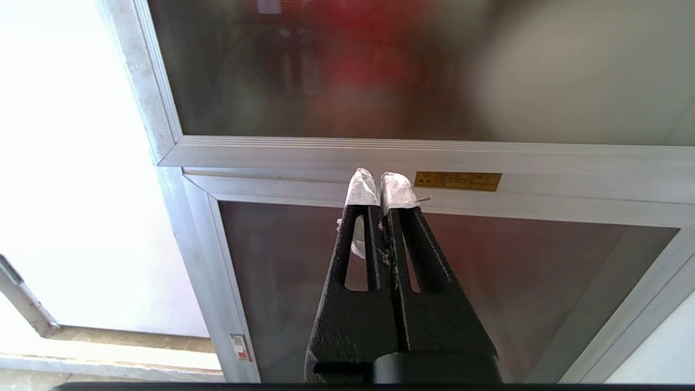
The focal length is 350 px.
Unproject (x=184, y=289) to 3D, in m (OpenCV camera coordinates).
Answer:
(-0.406, 0.236, 0.873)

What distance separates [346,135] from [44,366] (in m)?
1.334

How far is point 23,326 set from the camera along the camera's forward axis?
98.3cm

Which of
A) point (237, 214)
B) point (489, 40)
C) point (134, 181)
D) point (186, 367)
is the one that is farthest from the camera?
point (186, 367)

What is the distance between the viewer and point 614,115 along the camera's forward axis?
1.081ft

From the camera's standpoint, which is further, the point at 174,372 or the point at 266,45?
the point at 174,372

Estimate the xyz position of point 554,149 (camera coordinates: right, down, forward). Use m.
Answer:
(0.207, -0.046, 0.343)

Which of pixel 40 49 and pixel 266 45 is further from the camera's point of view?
pixel 40 49

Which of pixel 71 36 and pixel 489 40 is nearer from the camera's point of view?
pixel 489 40

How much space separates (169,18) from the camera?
312mm

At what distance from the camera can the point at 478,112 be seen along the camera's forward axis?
1.112 feet

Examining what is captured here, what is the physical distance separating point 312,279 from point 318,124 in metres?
0.229

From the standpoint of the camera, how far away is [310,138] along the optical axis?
1.204ft

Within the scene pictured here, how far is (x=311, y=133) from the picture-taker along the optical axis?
36.6cm

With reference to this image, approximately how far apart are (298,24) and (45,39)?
0.466m

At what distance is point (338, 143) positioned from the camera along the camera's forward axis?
1.178 ft

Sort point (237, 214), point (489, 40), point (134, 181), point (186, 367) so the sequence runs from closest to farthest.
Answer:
point (489, 40) → point (237, 214) → point (134, 181) → point (186, 367)

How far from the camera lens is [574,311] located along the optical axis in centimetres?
48.6

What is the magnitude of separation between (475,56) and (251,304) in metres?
0.452

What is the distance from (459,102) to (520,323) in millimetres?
351

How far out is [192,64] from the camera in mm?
334

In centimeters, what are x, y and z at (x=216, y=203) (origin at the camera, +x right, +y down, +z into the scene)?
(-15.4, 1.0, 41.6)

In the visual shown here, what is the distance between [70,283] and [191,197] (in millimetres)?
745
